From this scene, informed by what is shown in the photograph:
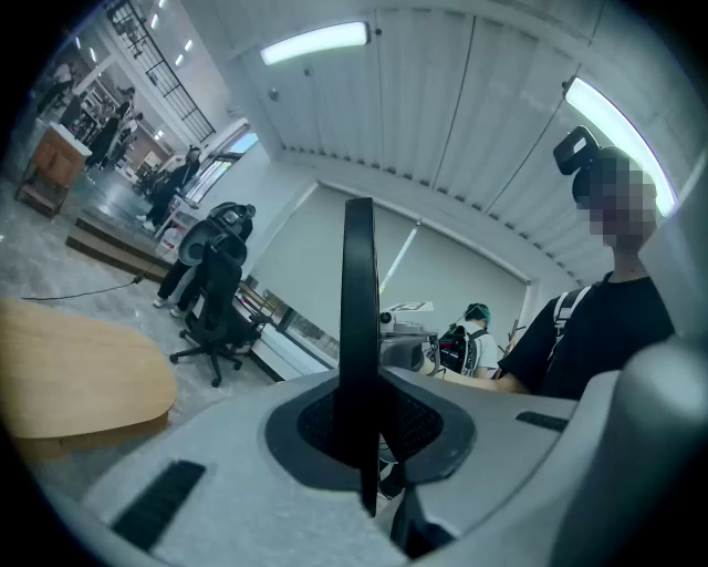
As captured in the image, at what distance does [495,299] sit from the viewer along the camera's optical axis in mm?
1639

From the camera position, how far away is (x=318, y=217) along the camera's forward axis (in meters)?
2.083

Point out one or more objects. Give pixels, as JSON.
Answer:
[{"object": "table", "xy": [76, 375]}]

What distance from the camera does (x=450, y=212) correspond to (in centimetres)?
173.8

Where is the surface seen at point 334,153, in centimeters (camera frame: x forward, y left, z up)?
(203.0, 33.8, 186.6)

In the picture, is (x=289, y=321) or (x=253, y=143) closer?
(x=289, y=321)

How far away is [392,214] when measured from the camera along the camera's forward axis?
198.0 centimetres

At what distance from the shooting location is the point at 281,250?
203.2 centimetres

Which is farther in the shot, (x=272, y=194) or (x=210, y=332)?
(x=272, y=194)

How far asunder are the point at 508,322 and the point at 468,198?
60.54 inches

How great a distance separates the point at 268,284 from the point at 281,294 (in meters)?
0.243

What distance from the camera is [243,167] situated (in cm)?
233.3

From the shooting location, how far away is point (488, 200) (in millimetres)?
1458

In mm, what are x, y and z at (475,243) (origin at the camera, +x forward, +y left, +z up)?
(1659, -1338, 461)

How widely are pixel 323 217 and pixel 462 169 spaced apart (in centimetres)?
170.8

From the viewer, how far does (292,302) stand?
188.6cm

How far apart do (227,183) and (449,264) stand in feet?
12.481

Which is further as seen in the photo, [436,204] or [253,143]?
[253,143]
